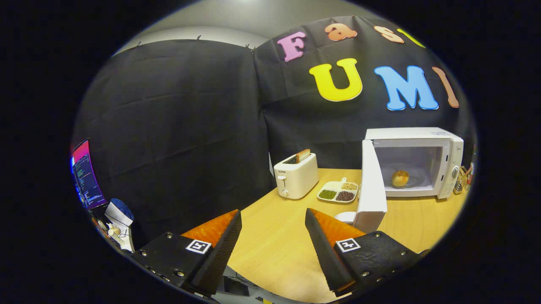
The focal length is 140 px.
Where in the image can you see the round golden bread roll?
(400,178)

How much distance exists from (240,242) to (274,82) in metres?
1.109

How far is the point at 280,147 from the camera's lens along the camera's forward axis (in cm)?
104.3

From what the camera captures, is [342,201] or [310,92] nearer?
[342,201]

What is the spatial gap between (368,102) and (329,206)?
2.122 feet

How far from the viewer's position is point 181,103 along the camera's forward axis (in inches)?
22.99

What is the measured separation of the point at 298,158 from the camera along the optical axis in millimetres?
564

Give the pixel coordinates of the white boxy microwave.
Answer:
(422, 162)

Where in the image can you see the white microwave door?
[371,190]

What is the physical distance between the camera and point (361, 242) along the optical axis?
0.200 feet

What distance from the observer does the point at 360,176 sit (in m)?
0.599

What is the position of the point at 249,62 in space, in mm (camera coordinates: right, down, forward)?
(-206, -898, 869)

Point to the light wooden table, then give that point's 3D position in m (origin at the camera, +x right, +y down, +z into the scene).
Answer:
(274, 236), at (0.001, 0.265, 0.343)

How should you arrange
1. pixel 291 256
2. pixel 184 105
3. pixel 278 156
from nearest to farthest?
pixel 291 256 < pixel 184 105 < pixel 278 156

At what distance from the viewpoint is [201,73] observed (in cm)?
62.4

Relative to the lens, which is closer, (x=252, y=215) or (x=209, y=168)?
(x=252, y=215)

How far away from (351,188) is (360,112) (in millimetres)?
473

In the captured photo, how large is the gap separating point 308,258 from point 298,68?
1130 millimetres

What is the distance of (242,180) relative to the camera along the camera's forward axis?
89.2 cm

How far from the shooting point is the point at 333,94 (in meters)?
0.691

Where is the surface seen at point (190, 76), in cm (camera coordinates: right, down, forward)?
(-51.0, -56.3, 58.0)
